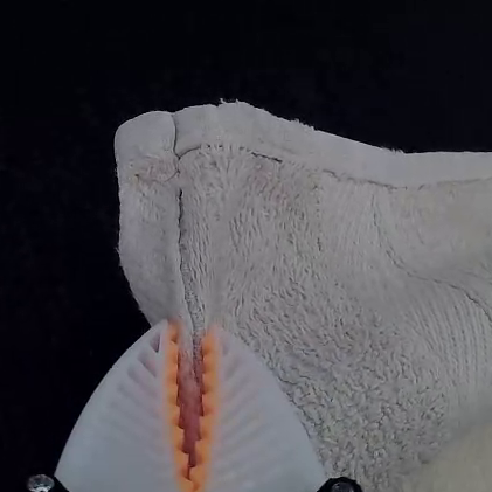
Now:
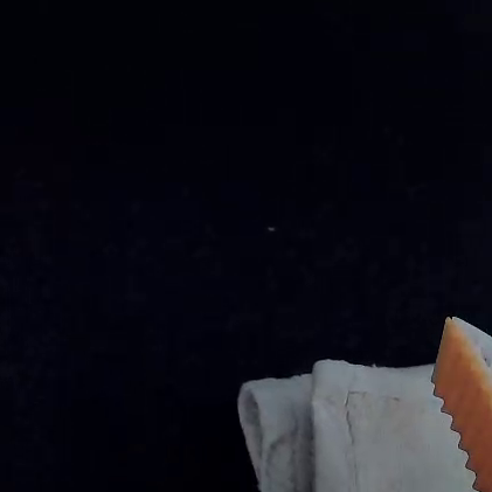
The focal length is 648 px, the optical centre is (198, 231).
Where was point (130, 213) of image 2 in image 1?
out of view
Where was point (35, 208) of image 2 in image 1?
out of view
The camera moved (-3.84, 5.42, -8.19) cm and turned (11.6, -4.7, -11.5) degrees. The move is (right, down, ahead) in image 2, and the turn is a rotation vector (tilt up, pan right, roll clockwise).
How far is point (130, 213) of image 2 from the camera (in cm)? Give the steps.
In image 1: out of view, so can't triangulate
Depth by eye ≈ 26.9 cm
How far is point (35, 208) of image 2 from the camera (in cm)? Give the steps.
In image 1: out of view, so can't triangulate
Depth by eye ≈ 26.1 cm
